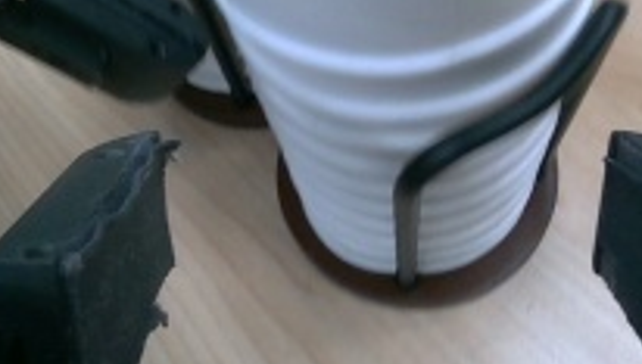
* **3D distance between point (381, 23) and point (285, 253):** 6 inches
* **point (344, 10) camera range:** 5 inches
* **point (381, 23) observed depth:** 5 inches
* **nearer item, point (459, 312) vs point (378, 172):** point (378, 172)
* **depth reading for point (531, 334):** 9 inches
